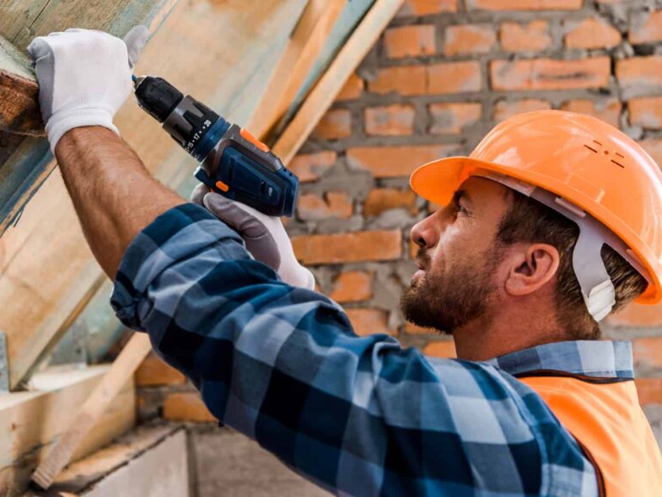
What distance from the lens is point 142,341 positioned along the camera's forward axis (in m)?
1.54

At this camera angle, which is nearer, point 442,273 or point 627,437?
point 627,437

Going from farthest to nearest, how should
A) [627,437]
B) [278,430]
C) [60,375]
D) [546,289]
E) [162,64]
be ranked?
[60,375] → [162,64] → [546,289] → [627,437] → [278,430]

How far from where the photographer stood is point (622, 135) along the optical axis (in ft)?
3.42

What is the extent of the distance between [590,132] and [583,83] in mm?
940

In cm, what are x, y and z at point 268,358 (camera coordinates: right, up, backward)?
(-6, -10, -64)

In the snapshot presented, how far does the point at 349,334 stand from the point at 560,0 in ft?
4.88

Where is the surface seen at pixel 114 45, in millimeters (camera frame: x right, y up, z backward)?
(-226, 212, -758)

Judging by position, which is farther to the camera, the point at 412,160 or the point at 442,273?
the point at 412,160

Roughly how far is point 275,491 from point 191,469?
23cm

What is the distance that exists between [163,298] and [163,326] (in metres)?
0.03

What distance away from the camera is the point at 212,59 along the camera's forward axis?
4.32ft

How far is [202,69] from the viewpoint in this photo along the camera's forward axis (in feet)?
4.30

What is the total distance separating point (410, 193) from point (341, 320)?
123 cm

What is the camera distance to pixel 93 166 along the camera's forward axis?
70 cm

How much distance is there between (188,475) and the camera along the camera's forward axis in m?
1.95

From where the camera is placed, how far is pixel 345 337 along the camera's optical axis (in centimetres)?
66

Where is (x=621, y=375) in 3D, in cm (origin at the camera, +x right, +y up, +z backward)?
(36, -16, -90)

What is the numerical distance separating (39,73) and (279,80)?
79cm

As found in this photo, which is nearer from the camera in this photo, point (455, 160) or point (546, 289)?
point (546, 289)

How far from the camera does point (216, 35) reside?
128cm

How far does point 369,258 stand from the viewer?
1.91 meters

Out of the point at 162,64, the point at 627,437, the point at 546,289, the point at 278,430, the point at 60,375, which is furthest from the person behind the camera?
the point at 60,375
